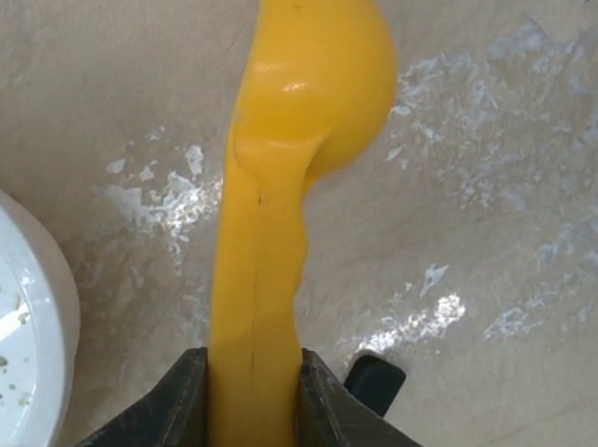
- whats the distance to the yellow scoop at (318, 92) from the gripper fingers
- 7.2 cm
